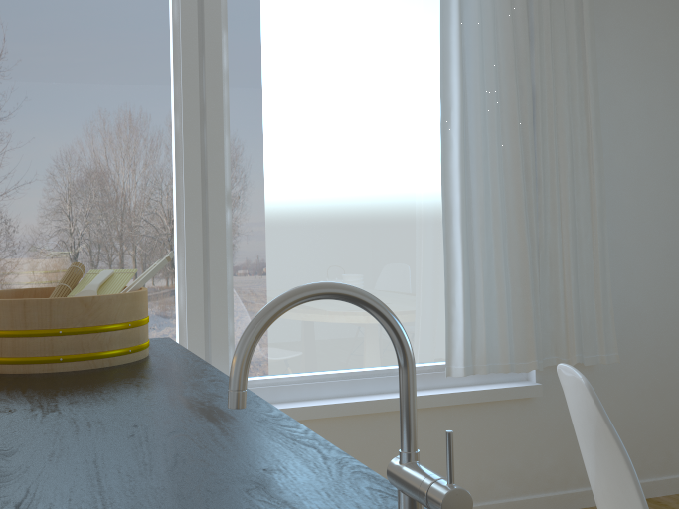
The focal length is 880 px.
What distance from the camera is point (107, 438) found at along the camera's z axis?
1.10 metres

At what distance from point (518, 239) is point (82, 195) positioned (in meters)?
1.69

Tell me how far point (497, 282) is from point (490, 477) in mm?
804

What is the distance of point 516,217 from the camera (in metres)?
3.53

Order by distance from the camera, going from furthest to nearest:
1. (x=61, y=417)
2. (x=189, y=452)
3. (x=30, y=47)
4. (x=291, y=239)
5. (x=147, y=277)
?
(x=291, y=239)
(x=30, y=47)
(x=147, y=277)
(x=61, y=417)
(x=189, y=452)

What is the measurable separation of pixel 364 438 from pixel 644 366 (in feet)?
4.39

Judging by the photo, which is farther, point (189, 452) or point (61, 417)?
point (61, 417)

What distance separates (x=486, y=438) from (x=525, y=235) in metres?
0.84

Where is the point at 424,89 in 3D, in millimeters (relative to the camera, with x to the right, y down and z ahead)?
(352, -677, 3602)

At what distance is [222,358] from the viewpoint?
329cm

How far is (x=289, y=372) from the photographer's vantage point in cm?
342

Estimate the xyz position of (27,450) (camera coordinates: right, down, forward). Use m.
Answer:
(-0.37, 0.23, 1.05)

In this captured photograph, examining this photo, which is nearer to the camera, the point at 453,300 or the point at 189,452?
the point at 189,452

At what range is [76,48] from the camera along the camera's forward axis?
123 inches

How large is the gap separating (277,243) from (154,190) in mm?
513

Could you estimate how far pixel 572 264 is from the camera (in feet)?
11.9

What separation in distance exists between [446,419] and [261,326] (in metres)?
3.01

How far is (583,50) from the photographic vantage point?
3691mm

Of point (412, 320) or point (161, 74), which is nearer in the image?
point (161, 74)

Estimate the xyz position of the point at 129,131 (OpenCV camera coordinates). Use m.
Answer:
(-0.77, -0.45, 3.19)

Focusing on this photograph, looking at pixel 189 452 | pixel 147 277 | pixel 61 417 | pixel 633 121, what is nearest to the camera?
pixel 189 452

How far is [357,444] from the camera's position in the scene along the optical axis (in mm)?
3426

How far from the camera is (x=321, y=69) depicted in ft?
11.3
